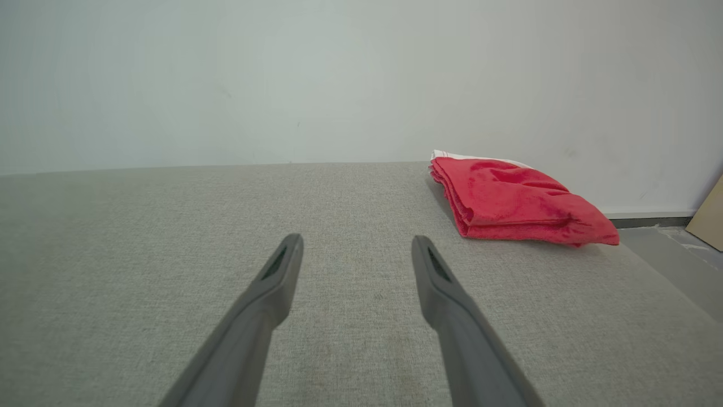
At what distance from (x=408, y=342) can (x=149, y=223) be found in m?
0.270

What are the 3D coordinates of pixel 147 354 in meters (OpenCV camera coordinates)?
(-0.131, 0.094, 0.166)

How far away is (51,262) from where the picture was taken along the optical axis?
0.740ft

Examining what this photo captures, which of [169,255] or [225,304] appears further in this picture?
[169,255]

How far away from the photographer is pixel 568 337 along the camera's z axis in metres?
0.188

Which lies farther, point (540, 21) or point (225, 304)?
point (540, 21)

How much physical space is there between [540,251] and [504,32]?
0.541 m

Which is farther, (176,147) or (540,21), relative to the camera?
(176,147)

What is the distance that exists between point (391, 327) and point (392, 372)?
0.029m

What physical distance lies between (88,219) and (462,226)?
0.386 metres

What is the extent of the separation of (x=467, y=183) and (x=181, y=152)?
696mm

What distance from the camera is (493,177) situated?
0.298m

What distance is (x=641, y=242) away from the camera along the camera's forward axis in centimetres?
86.2

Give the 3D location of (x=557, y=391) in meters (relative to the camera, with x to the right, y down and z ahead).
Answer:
(0.117, 0.111, 0.158)

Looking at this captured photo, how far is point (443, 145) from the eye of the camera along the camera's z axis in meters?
0.710

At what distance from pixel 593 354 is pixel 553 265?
0.278ft

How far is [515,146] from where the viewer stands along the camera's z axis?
723mm

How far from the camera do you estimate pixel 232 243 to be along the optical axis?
250 millimetres

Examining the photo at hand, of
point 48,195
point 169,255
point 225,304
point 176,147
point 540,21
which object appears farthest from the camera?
point 176,147

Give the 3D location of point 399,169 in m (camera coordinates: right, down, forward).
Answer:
(0.061, -0.051, 0.426)

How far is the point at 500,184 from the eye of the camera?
28.4cm

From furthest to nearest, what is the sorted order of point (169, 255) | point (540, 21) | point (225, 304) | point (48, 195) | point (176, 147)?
point (176, 147), point (540, 21), point (48, 195), point (169, 255), point (225, 304)

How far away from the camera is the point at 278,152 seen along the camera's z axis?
70.1 centimetres
